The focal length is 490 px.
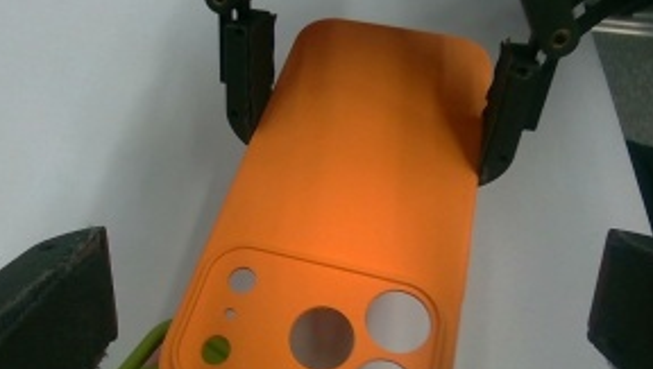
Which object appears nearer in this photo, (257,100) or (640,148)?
(257,100)

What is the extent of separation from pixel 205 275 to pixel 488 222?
0.14 meters

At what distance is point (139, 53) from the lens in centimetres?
27.1

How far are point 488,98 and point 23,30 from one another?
0.847ft

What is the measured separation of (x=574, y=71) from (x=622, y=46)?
3.880 feet

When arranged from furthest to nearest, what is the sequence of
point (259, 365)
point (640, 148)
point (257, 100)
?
1. point (640, 148)
2. point (257, 100)
3. point (259, 365)

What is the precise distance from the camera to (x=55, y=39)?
27.3cm

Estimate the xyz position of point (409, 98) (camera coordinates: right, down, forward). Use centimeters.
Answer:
(2.8, -2.9, 17.2)

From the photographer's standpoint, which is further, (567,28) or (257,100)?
(257,100)

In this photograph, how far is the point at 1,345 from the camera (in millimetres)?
56

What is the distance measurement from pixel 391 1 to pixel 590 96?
0.413 feet

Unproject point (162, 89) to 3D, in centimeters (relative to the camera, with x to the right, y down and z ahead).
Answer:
(-8.7, -5.0, 25.8)

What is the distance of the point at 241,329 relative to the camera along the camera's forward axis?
0.413 ft

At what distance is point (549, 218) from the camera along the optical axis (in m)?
0.23

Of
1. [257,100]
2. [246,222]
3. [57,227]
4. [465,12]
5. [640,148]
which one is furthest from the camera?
[640,148]

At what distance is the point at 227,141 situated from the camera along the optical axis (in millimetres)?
243

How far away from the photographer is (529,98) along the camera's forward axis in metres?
0.14

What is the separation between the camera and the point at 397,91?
174 mm

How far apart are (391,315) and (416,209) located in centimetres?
6.9

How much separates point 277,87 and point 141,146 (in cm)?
9.6

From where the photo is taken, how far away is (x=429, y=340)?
126 mm

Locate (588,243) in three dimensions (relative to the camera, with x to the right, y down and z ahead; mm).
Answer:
(118, 27, 224)
